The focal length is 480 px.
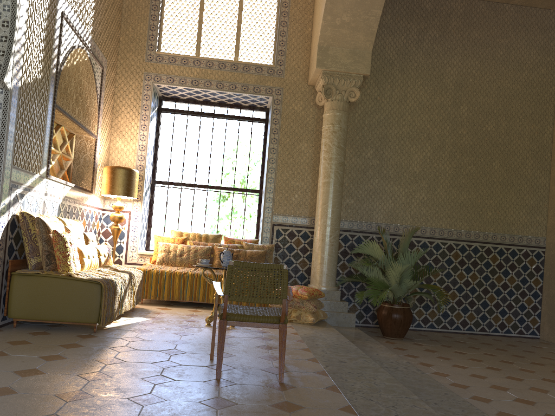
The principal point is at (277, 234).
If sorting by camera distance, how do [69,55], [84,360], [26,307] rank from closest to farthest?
1. [84,360]
2. [26,307]
3. [69,55]

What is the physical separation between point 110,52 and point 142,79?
914 millimetres

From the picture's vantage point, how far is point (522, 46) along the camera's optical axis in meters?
12.1

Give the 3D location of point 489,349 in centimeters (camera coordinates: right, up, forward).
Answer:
(437, -237, 992)

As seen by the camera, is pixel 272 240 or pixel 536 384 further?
pixel 272 240

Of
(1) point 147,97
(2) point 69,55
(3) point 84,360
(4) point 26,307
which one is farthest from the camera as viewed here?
(1) point 147,97

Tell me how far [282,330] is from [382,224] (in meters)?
7.15

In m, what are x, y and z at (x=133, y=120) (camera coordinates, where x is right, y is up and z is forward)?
(-3.34, 2.66, 11.15)

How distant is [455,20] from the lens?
1196cm

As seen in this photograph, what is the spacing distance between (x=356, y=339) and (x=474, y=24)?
340 inches

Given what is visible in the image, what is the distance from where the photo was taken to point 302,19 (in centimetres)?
1160

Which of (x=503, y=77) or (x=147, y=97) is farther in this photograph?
(x=503, y=77)

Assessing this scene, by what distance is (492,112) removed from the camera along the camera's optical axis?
12007 millimetres

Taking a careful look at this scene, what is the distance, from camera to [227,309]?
5.31 meters

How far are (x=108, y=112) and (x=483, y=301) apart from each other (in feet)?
32.8

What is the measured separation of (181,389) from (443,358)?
19.0ft

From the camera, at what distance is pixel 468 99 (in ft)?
39.2

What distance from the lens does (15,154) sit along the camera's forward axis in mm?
6468

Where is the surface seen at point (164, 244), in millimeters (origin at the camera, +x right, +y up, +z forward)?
(-2478, -202, 10522)

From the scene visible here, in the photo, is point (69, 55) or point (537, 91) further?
point (537, 91)

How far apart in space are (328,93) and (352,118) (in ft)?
4.02

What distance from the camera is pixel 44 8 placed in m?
6.98

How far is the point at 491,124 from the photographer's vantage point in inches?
472
